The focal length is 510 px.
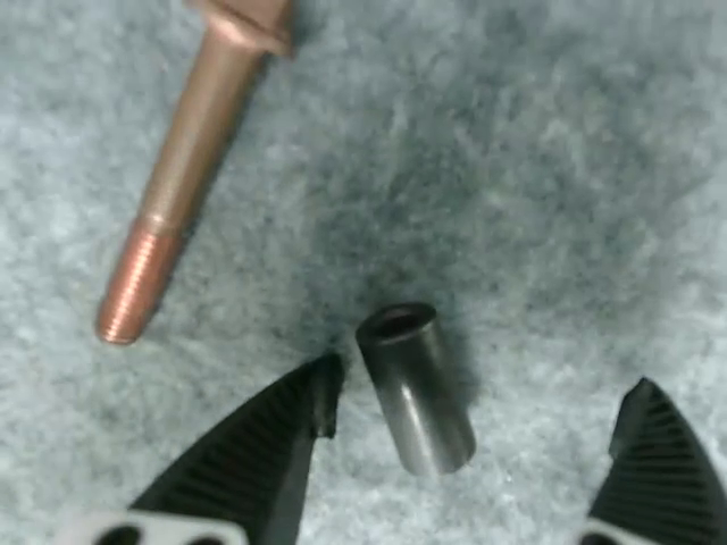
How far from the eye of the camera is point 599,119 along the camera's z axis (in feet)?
0.32

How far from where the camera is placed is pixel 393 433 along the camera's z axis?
0.348 feet

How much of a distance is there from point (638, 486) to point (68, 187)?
11.1 cm

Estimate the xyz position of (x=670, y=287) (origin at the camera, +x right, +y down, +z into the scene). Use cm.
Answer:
(6.1, 0.3, 10.7)

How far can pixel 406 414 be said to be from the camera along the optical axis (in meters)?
0.10

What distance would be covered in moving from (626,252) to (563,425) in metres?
0.04

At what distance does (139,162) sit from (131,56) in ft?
0.06

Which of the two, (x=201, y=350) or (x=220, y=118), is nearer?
(x=220, y=118)

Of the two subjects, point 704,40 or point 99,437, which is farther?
point 99,437

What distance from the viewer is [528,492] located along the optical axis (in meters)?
0.12

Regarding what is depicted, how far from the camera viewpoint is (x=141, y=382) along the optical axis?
110 millimetres

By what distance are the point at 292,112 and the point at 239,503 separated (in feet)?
0.22

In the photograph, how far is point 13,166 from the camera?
0.09m

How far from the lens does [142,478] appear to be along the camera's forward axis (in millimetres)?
118

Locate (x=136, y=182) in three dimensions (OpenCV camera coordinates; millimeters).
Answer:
(-45, -17, 96)

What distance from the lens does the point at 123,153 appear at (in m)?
0.10

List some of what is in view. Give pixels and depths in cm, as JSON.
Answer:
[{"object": "sleeve", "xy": [414, 385], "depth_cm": 9.8}]

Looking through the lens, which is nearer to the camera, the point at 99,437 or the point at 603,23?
the point at 603,23
